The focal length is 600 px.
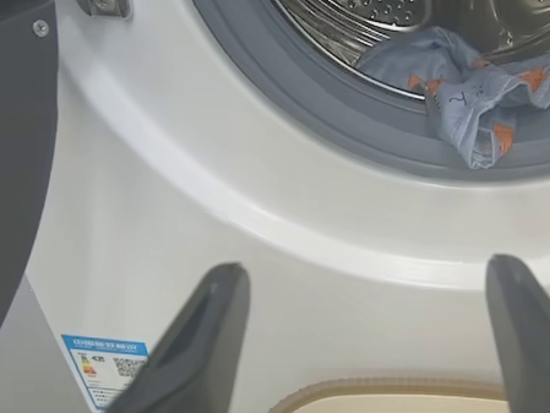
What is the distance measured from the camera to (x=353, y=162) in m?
0.371

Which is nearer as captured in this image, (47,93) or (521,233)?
(47,93)

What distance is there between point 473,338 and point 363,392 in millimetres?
89

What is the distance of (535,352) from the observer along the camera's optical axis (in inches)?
3.16

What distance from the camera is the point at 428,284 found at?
0.399m

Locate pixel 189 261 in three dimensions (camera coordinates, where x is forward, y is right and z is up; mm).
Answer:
(417, -54, -36)

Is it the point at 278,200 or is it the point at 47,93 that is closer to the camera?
the point at 47,93

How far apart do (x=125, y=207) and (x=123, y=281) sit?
0.067 metres

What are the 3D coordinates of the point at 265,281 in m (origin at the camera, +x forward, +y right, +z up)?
(0.419, -0.005, -0.050)

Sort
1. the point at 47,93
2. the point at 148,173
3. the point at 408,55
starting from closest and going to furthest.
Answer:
the point at 47,93
the point at 148,173
the point at 408,55

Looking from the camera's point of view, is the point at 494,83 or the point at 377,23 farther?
the point at 377,23

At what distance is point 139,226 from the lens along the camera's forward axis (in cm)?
40.4

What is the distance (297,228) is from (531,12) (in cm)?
42.4

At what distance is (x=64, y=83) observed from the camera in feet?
1.142

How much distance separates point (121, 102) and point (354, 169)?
141mm

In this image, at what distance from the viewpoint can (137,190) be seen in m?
0.385

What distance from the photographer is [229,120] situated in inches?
14.40

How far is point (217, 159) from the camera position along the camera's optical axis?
0.382 m

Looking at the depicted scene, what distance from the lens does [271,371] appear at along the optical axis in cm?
48.2

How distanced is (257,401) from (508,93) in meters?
0.315

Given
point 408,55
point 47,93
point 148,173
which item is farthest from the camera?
point 408,55

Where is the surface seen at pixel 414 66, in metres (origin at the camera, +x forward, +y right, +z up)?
(0.495, 0.117, 0.118)

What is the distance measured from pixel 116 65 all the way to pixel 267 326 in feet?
0.683
